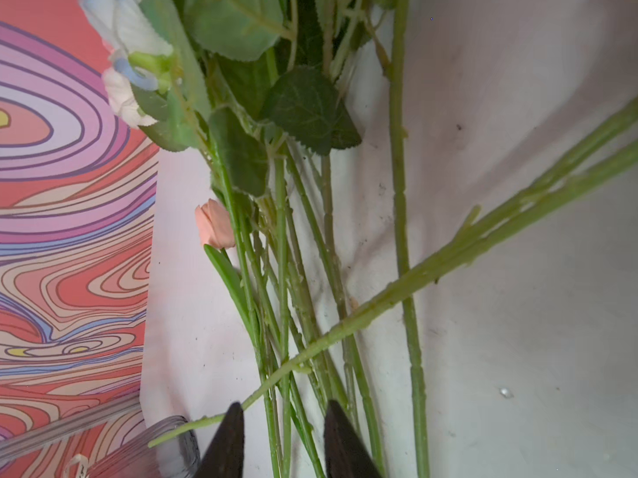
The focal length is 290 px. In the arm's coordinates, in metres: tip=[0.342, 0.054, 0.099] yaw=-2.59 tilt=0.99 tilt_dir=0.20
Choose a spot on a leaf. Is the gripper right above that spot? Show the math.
Leaf: pixel (302, 106)
Spot straight below the gripper: (417, 342)
Offset right in the picture: about -0.029 m
Offset up in the picture: about 0.100 m
Picture right, in the arm's axes = (cos(yaw), sin(yaw)) = (cos(-2.59), sin(-2.59)) = (-0.852, -0.524)
Picture up, in the arm's axes = (-sin(yaw), cos(yaw)) = (0.524, -0.852)
Move = offset right * picture right + offset up * picture up = -0.029 * (-0.852, -0.524) + 0.100 * (0.524, -0.852) = (0.077, -0.070) m
Goal = tip + move = (0.342, 0.054) + (0.077, -0.070) = (0.419, -0.016) m
Length of the move = sqrt(0.077^2 + (-0.070)^2) = 0.104 m
Lined up (within 0.02 m)? 0.104 >= 0.02, so no
